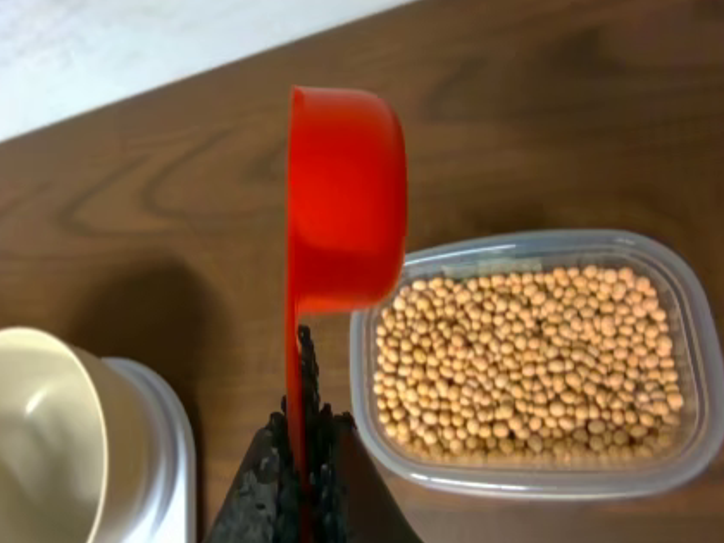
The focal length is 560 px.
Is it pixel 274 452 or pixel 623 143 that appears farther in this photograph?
pixel 623 143

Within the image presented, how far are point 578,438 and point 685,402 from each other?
0.046m

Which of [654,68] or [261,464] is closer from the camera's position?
[261,464]

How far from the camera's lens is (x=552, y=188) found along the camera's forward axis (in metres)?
0.360

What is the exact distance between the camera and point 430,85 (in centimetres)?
40.2

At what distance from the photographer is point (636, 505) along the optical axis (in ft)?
1.008

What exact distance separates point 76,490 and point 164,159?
267mm

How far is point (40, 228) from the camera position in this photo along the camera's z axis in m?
0.485

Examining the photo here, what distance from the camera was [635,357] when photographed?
275 millimetres

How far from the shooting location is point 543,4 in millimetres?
392

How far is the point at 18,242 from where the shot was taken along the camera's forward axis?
0.490 metres

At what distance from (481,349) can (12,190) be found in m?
0.472

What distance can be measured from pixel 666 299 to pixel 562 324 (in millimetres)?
44

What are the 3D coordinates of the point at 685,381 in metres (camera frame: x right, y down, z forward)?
(0.137, 0.047, 0.259)

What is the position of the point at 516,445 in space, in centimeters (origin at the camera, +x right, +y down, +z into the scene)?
(7.1, 8.1, 27.2)

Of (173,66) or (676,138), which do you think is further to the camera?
(173,66)

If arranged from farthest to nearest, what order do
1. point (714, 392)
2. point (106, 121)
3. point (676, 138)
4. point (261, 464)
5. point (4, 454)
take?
point (106, 121)
point (4, 454)
point (676, 138)
point (714, 392)
point (261, 464)

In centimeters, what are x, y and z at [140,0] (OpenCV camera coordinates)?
(-16.0, -19.6, 38.5)

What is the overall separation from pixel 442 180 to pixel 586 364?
6.16 inches

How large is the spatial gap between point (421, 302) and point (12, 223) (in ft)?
1.374

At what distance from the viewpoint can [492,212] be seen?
1.202 ft

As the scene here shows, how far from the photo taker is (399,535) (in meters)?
0.063

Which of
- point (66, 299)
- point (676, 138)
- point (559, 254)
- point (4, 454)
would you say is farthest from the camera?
point (66, 299)
